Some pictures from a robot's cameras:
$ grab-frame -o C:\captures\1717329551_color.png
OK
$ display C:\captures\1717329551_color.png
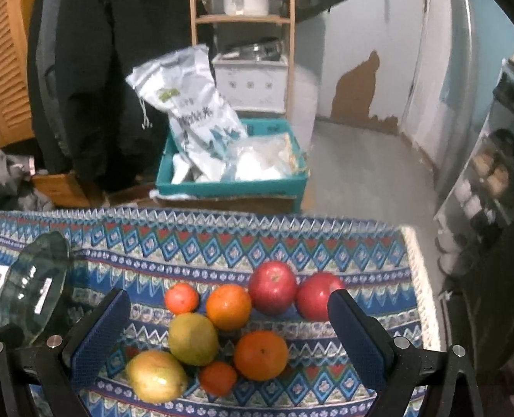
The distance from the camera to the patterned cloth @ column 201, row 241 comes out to 38.5 cm.
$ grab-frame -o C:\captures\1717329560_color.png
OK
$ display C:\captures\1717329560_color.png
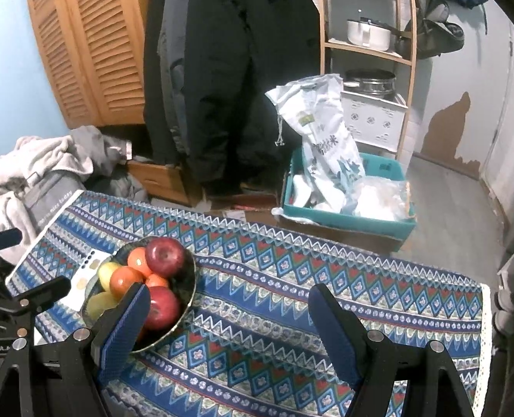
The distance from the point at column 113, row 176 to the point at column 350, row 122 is 98.3 cm.
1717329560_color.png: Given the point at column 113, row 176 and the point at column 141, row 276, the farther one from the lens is the point at column 113, row 176.
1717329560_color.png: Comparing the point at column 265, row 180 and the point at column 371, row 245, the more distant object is the point at column 265, row 180.
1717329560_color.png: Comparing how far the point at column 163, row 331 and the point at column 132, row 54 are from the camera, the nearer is the point at column 163, row 331.
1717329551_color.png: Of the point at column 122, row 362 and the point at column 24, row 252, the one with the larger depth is the point at column 24, row 252.
